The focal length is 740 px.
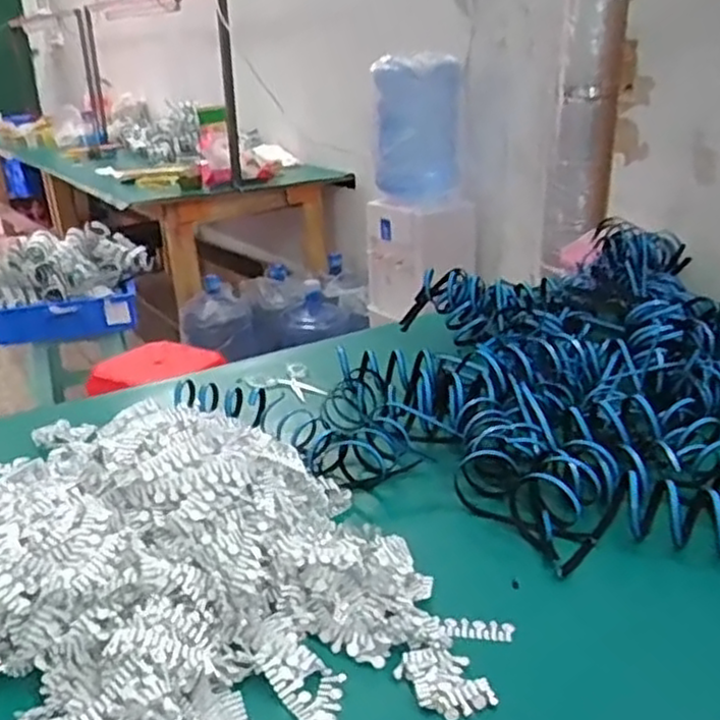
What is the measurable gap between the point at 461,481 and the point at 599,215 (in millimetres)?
905

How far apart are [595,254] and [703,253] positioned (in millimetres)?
224

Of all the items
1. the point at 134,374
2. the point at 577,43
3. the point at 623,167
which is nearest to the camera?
the point at 623,167

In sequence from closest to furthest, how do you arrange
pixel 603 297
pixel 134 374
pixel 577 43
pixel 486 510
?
pixel 486 510 < pixel 603 297 < pixel 577 43 < pixel 134 374

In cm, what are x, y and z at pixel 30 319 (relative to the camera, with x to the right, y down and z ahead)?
(-90.8, -11.2, 202.0)

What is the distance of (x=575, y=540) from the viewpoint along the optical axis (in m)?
0.700

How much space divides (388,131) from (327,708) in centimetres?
164.4

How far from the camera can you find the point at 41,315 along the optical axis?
201.6 centimetres

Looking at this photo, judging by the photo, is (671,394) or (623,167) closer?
(671,394)

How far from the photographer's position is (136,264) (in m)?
2.142

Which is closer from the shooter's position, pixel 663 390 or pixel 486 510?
pixel 486 510

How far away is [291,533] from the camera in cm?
64.9

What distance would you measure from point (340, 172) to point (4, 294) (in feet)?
3.921

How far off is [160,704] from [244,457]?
230 millimetres

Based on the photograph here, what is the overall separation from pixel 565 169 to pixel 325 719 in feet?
3.997

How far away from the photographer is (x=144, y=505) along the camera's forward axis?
25.10 inches

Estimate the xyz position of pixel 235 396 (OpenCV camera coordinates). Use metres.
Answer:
(-0.156, 0.046, 0.924)

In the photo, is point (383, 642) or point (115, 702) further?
point (383, 642)

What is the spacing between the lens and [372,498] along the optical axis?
30.79 inches

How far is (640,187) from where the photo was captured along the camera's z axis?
4.440 feet

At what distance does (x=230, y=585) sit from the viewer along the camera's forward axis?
60.0cm

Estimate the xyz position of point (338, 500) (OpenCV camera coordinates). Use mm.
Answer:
(-22, 145, 759)

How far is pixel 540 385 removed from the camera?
887mm
